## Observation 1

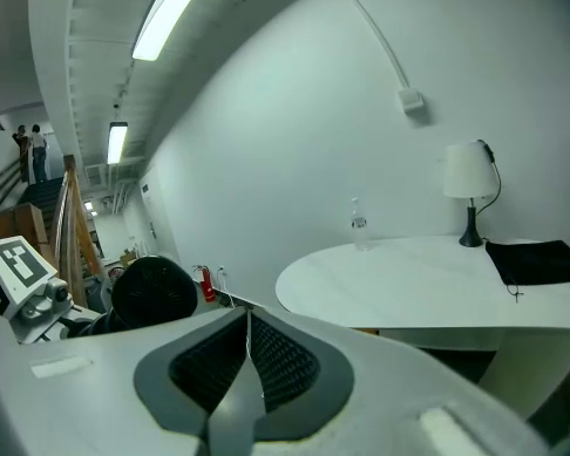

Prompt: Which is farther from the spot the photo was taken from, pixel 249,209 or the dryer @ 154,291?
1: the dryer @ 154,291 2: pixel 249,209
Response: 2

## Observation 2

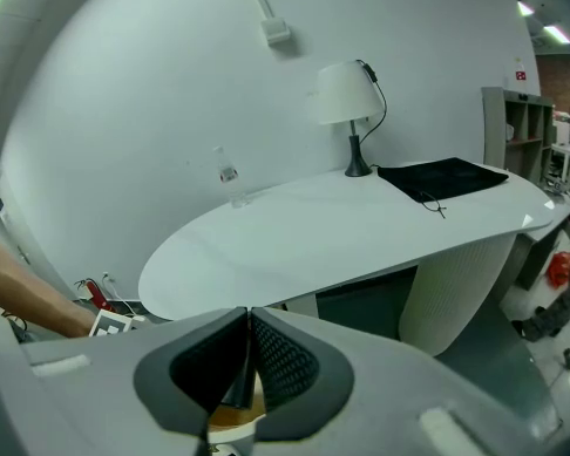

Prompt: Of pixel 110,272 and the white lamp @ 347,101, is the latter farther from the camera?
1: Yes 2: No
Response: 2

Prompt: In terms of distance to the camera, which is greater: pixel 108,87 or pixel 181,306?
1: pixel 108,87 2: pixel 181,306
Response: 1

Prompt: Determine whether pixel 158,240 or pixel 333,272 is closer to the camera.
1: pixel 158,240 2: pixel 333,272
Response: 2

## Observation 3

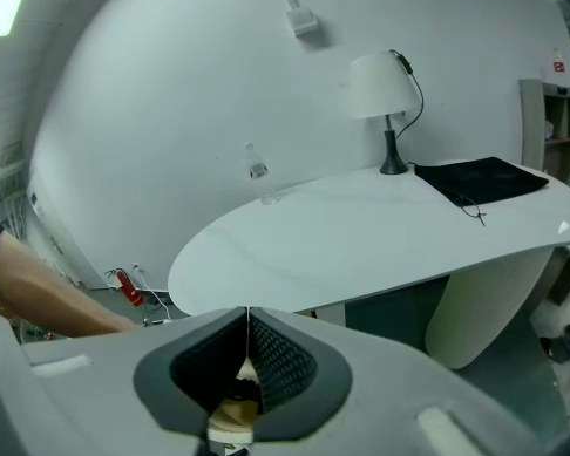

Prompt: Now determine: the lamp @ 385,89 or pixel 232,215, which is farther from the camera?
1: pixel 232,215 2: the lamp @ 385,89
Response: 1

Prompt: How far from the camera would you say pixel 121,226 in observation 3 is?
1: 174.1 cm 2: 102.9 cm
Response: 2

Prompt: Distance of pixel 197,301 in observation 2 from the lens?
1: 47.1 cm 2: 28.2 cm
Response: 2

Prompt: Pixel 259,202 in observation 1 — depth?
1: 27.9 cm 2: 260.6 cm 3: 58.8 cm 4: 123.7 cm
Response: 4

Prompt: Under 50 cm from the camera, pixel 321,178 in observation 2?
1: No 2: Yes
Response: 1

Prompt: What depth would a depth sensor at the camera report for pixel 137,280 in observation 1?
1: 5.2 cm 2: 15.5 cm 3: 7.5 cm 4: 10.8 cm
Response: 4

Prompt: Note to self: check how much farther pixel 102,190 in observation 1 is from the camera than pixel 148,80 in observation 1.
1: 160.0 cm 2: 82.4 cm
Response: 1

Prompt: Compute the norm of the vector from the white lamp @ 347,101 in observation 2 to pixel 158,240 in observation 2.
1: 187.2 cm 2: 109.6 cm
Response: 2

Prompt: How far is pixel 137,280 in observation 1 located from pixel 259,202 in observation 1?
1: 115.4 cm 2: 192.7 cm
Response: 1

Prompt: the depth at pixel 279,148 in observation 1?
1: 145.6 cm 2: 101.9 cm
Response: 2

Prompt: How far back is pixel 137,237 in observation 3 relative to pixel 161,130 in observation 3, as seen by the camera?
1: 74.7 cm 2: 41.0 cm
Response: 2

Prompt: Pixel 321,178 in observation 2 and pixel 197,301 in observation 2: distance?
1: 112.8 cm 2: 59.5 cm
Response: 2

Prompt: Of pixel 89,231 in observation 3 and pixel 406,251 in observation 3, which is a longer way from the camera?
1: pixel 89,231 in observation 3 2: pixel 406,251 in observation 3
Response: 1

